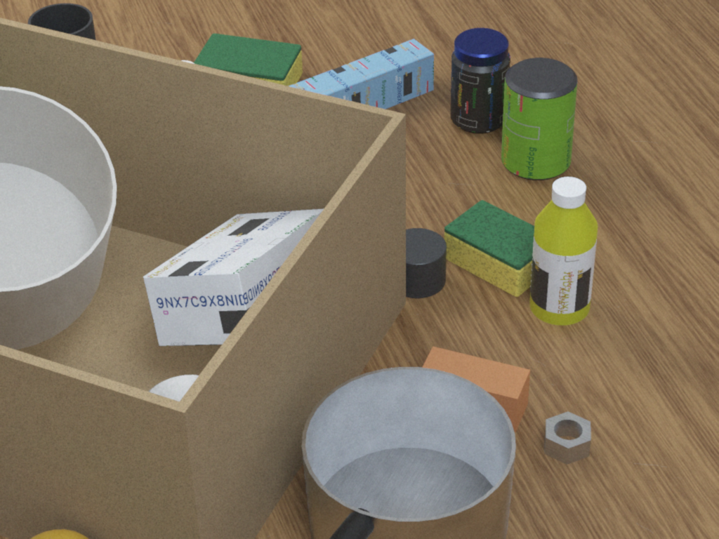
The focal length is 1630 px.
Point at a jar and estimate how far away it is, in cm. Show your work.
Pixel: (479, 80)
Edges: (478, 133), (481, 28)
Size in the image = √((481 - 478)² + (133 - 28)²) = 105 px
True size ≈ 11.3 cm
Distance = focal length · true size / size in the image = 1630 · 11.3 / 105 = 175.4 cm
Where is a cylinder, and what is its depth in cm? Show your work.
Pixel: (425, 262)
Edges: (426, 229), (426, 297)
Size in the image = 297 - 229 = 68 px
True size ≈ 6.7 cm
Distance = focal length · true size / size in the image = 1630 · 6.7 / 68 = 160.6 cm
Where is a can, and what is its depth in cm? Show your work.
Pixel: (538, 118)
Edges: (535, 180), (542, 57)
Size in the image = √((542 - 535)² + (180 - 57)²) = 123 px
True size ≈ 12.7 cm
Distance = focal length · true size / size in the image = 1630 · 12.7 / 123 = 168.3 cm
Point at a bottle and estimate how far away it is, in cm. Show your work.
Pixel: (563, 255)
Edges: (533, 248), (595, 253)
Size in the image = √((595 - 533)² + (253 - 248)²) = 62 px
True size ≈ 5.6 cm
Distance = focal length · true size / size in the image = 1630 · 5.6 / 62 = 147.2 cm
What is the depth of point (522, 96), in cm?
164.6
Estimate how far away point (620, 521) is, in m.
1.349
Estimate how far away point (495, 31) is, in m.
1.745
